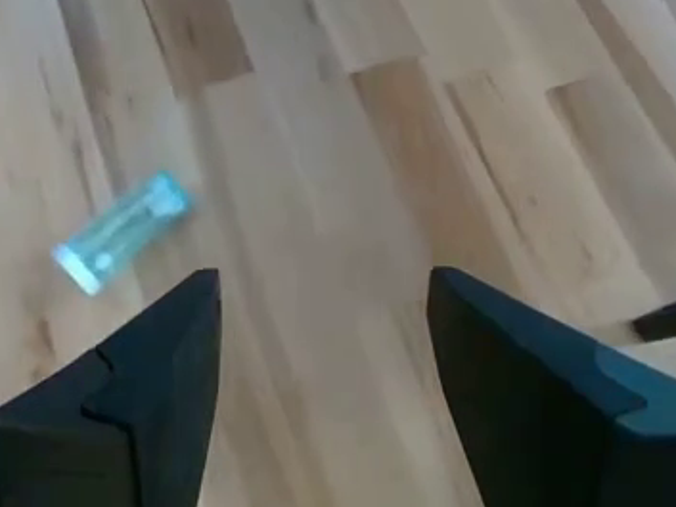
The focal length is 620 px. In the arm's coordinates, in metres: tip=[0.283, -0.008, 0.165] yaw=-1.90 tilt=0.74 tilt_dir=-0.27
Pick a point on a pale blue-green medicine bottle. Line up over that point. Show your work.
Pale blue-green medicine bottle: pixel (96, 253)
Where the gripper would land: (320, 376)
Error right in the image: about -0.097 m
Error up in the image: about 0.049 m
Image right, in the arm's axes = (cos(yaw), sin(yaw)) = (cos(-1.90), sin(-1.90)) = (-0.323, -0.946)
Image up, in the arm's axes = (-sin(yaw), cos(yaw)) = (0.946, -0.323)
Move = error right * image right + error up * image up = -0.097 * (-0.323, -0.946) + 0.049 * (0.946, -0.323) = (0.078, 0.076) m
New position = tip + move = (0.283, -0.008) + (0.078, 0.076) = (0.361, 0.068) m
Distance to move = sqrt(0.078^2 + 0.076^2) = 0.109 m
Lined up already (within 0.02 m)? 0.109 >= 0.02, so no
